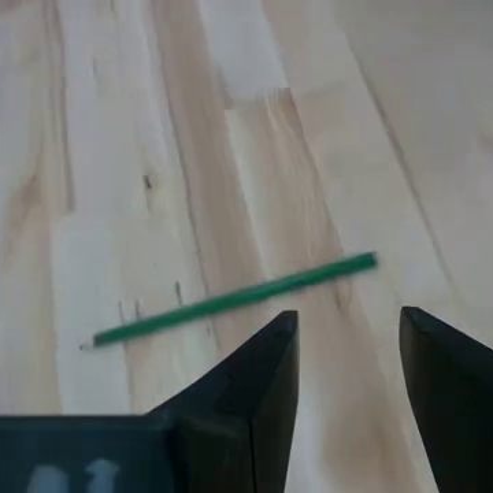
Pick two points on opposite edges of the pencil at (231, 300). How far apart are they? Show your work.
True size: about 17.6 cm
Opposite edges: (81, 345), (377, 257)
Apparent size = sqrt((377 - 81)^2 + (345 - 257)^2) = 309 px
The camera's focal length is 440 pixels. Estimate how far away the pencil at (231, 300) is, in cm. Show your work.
Distance from the camera = focal length * true size / apparent size = 440 * 17.6 / 309 = 25.1 cm
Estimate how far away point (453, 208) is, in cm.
22.7
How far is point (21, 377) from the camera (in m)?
0.258
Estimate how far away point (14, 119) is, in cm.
32.9
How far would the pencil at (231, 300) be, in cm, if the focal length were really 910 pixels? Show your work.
Distance from the camera = focal length * true size / apparent size = 910 * 17.6 / 309 = 51.8 cm
